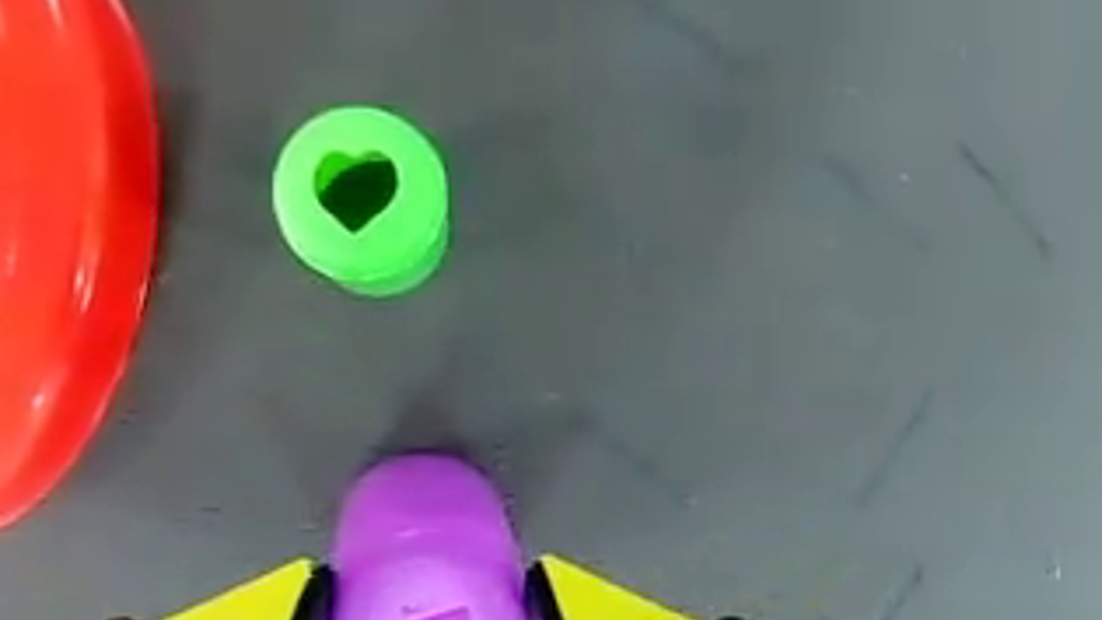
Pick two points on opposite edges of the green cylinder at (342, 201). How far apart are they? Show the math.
Real size ≈ 2.3 cm
Endpoints: (274, 201), (446, 201)
Size in pixels = 446 - 274 = 172 px
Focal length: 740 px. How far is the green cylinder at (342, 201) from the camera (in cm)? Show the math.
Distance from the camera = focal length * real size / size in pixels = 740 * 2.3 / 172 = 9.9 cm
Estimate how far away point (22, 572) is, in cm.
14.7
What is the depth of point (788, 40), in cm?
15.2
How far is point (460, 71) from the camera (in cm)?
14.9
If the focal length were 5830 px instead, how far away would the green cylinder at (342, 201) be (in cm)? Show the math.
Distance from the camera = focal length * real size / size in pixels = 5830 * 2.3 / 172 = 78.0 cm
